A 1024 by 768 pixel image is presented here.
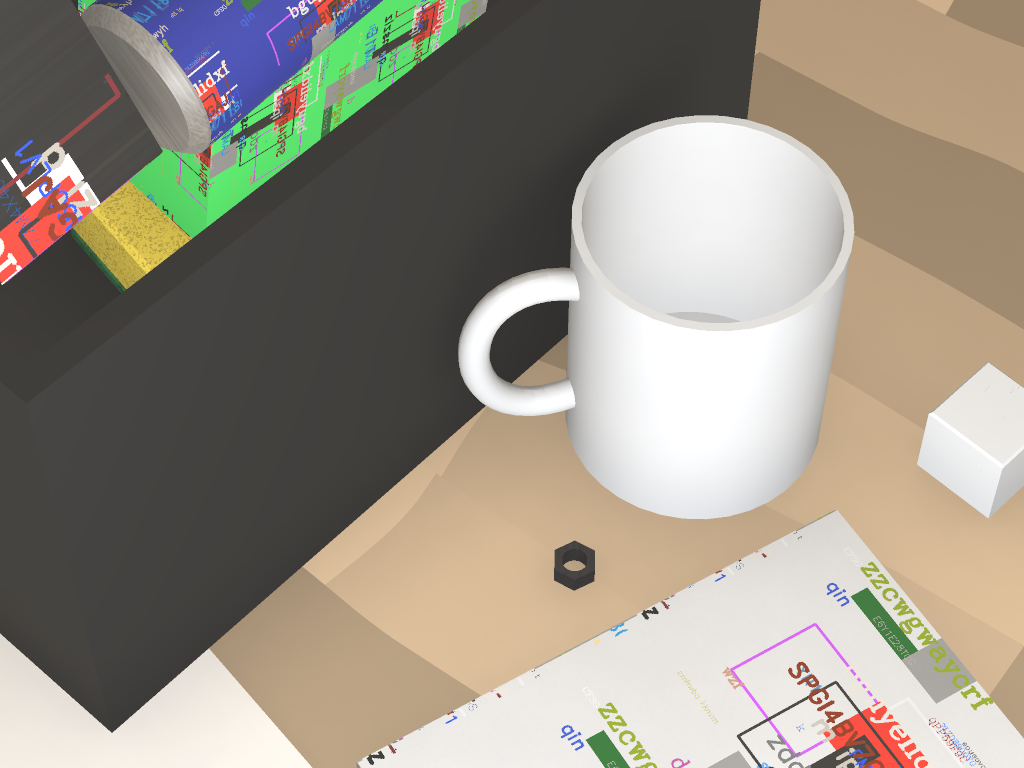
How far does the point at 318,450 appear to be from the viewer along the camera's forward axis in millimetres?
763

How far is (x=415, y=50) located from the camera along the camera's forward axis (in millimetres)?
839

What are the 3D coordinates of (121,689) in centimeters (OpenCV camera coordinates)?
(-11.7, 9.1, 75.2)

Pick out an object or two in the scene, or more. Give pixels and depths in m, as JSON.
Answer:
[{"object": "cube", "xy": [978, 440], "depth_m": 0.796}, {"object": "mug", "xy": [698, 259], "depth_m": 0.837}]

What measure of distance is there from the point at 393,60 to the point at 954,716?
280mm

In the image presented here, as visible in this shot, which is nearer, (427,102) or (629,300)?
(427,102)

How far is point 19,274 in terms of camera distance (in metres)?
0.87

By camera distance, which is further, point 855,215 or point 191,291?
point 855,215

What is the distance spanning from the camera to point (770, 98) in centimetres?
92.4

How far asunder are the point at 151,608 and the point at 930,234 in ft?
1.04

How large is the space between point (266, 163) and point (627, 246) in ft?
0.40

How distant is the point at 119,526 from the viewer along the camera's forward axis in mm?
697

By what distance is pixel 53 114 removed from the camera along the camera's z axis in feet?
2.30

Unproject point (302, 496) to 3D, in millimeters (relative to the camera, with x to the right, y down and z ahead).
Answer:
(-64, 35, 772)

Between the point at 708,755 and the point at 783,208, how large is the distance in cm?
17.7

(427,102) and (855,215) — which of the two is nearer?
(427,102)

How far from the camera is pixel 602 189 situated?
0.78 metres

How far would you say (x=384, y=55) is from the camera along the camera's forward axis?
82.6 cm
